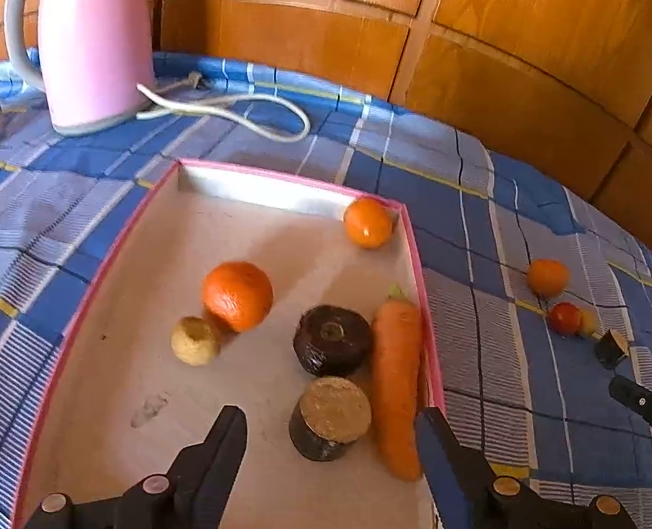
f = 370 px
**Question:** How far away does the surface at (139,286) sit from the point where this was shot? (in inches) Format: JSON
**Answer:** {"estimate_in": 8.2}

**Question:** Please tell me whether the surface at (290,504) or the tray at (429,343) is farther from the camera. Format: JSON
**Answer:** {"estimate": "tray at (429,343)"}

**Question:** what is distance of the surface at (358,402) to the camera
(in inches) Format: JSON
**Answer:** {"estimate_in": 6.4}

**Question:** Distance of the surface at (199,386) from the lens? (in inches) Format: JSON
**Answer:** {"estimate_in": 6.9}

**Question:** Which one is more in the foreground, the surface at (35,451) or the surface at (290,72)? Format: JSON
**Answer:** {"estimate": "surface at (35,451)"}

